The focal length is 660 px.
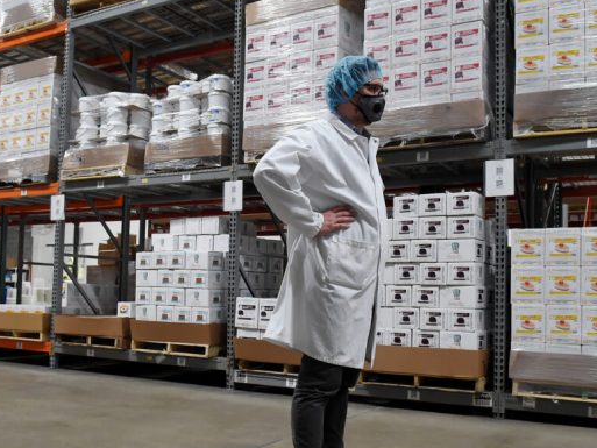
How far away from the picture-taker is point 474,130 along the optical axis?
4.94 meters

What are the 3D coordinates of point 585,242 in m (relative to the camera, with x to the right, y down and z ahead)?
(2.01, 0.13, 4.49)

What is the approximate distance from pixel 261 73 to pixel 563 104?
106 inches

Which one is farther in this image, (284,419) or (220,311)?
(220,311)

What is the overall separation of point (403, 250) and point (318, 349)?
9.58 ft

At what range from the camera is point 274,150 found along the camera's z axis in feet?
8.12

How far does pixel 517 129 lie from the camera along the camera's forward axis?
4853mm

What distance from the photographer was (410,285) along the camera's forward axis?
519cm

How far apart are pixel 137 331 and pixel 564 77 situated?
469cm

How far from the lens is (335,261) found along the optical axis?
8.00ft

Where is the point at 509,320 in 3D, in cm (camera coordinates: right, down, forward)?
(176, 81, 543)

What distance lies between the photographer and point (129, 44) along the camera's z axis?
8762 mm

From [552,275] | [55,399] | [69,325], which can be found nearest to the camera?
[552,275]

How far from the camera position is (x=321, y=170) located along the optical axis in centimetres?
252

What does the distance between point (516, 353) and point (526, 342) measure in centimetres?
11

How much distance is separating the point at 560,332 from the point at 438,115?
1.84 metres

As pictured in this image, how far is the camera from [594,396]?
4397 mm

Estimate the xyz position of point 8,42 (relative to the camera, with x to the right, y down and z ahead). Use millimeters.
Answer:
(-3597, -2268, 8562)

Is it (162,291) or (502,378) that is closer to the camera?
(502,378)

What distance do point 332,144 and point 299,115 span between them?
10.7ft

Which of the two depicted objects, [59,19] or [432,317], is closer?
[432,317]

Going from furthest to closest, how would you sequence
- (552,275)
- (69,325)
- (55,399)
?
(69,325), (55,399), (552,275)

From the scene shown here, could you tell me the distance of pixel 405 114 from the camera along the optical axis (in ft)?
17.0
